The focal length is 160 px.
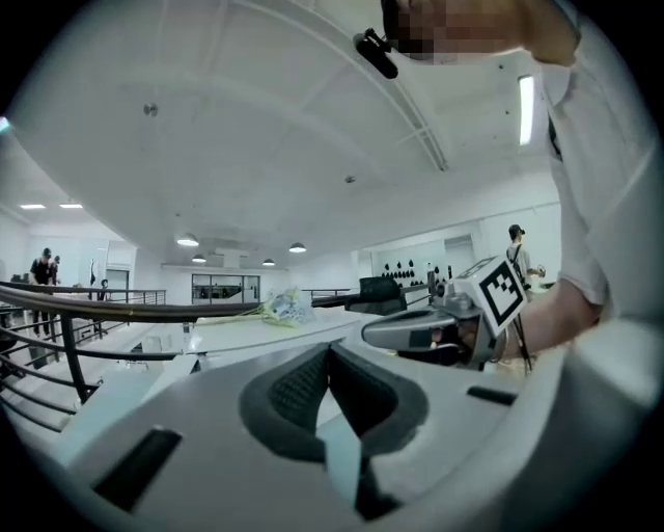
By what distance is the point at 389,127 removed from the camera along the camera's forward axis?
201.6 centimetres

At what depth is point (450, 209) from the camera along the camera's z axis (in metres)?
2.74

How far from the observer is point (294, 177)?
129.50 inches

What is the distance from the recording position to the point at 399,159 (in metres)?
2.76

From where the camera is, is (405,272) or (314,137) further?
(405,272)

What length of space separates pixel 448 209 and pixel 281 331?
3823mm

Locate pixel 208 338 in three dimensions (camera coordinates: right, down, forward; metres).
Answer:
(-0.217, 0.129, 0.217)

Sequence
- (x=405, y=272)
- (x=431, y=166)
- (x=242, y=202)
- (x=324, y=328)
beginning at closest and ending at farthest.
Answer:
(x=324, y=328) → (x=431, y=166) → (x=242, y=202) → (x=405, y=272)

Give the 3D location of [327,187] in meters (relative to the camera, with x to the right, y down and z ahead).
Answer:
(-0.112, -1.996, 3.778)

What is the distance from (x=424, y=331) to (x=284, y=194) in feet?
14.71

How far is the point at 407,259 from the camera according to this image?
16.631ft

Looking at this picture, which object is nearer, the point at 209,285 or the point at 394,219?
the point at 394,219

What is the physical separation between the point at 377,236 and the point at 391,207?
84.4cm

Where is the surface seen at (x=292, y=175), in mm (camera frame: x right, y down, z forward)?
(-902, -2050, 3219)

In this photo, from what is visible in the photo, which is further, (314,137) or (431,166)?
(431,166)

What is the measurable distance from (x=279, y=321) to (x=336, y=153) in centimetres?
332.2

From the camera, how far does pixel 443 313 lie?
0.15m

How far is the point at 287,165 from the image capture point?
2910 mm

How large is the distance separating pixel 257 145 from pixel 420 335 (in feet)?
11.20

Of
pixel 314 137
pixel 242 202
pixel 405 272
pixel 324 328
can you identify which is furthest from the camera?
pixel 405 272

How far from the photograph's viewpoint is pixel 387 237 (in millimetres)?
3843

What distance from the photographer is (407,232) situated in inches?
136.95

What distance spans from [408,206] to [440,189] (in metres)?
0.83
